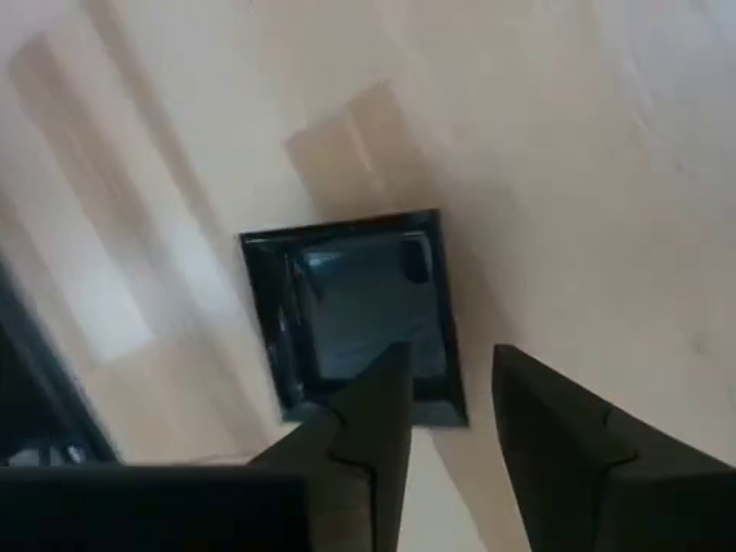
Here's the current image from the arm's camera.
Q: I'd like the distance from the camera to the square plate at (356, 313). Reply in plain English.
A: Looking through the camera, the square plate at (356, 313) is about 152 mm away.
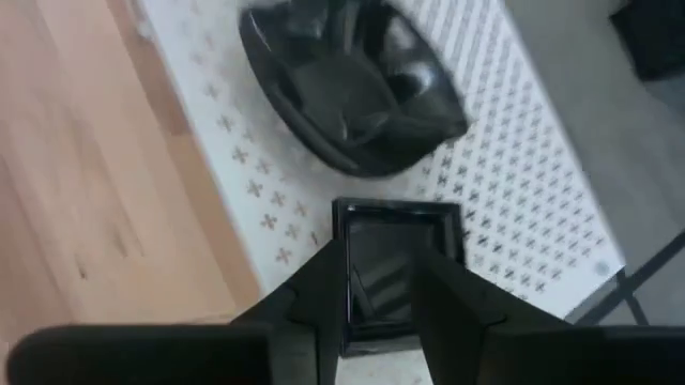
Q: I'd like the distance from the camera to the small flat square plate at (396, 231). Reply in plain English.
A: Looking through the camera, the small flat square plate at (396, 231) is about 155 mm away.
